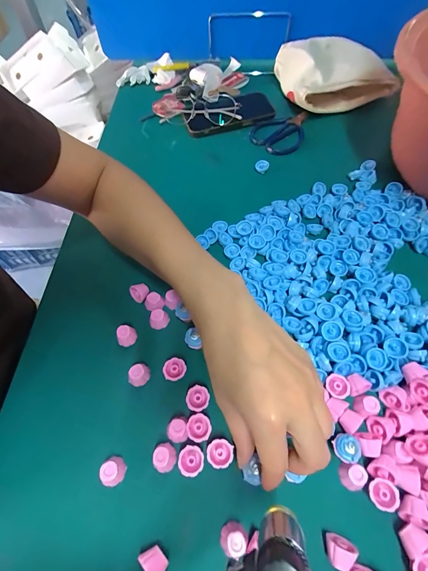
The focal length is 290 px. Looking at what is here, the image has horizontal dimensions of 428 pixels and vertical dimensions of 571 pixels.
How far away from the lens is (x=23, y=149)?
0.221 metres

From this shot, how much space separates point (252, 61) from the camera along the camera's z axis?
22.90 inches

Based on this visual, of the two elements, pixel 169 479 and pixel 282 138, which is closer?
pixel 169 479

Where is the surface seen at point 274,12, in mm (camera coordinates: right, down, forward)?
(106, -483, 514)

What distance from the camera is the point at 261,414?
175 mm

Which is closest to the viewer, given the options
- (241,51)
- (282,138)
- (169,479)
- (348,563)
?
(348,563)

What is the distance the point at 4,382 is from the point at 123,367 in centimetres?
15.7

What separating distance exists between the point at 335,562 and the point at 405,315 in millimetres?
212

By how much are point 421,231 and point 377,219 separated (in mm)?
51

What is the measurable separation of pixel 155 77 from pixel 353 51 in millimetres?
345

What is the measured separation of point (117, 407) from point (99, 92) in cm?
93.9

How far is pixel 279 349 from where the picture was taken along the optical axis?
196mm

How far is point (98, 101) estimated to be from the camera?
2.927 ft

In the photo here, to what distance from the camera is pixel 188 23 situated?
0.542 meters

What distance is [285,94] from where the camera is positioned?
1.690 ft

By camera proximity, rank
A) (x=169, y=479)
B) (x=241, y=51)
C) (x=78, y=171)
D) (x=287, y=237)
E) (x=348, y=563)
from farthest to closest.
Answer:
(x=241, y=51) > (x=287, y=237) > (x=78, y=171) > (x=169, y=479) > (x=348, y=563)

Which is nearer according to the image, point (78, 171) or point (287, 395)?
point (287, 395)

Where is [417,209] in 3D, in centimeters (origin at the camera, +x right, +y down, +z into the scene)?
(25.5, -9.5, 36.4)

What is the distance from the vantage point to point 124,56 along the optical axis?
57.9cm

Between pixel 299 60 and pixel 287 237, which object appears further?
pixel 299 60

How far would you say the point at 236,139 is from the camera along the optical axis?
0.462m

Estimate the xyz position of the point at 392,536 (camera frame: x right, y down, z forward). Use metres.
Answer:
(0.133, 0.187, 0.216)
